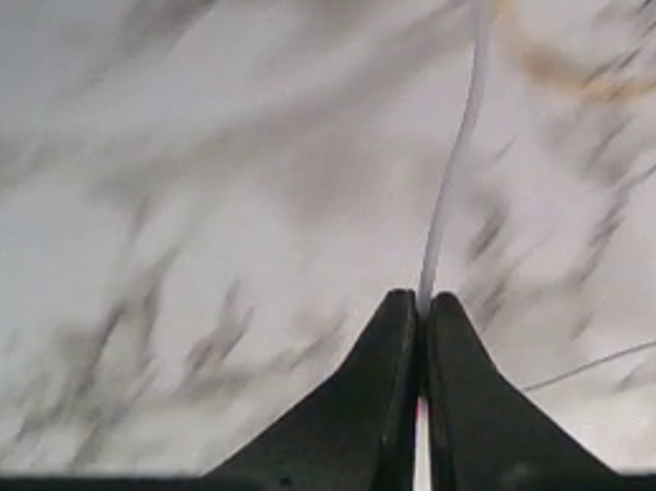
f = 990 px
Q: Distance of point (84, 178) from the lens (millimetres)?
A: 292 millimeters.
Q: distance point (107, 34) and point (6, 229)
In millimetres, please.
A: 64 millimeters.
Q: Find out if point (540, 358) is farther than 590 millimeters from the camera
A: Nope.
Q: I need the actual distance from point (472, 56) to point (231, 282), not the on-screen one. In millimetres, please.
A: 94 millimeters.
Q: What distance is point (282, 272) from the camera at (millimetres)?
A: 290 millimeters.
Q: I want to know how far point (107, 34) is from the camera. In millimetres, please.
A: 283 millimeters.
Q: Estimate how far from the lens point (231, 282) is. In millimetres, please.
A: 292 millimeters.
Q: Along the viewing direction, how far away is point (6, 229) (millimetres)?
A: 297 millimeters.
